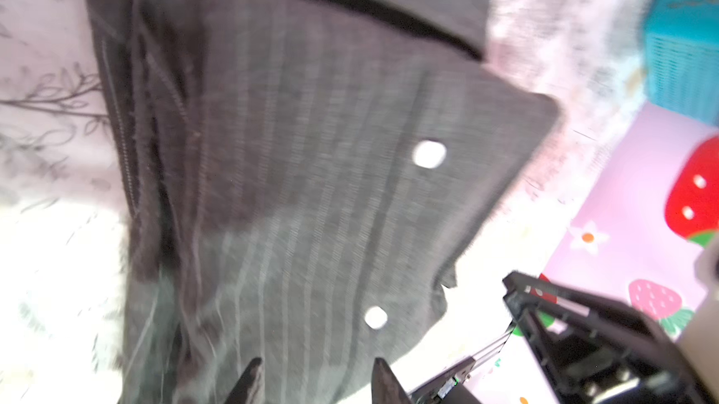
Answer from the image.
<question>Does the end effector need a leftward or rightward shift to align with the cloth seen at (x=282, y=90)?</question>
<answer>Left</answer>
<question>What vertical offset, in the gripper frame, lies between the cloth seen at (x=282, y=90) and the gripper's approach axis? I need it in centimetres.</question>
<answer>8.0cm up</answer>
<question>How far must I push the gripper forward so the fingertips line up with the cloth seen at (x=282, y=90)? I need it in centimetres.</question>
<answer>3.9cm</answer>
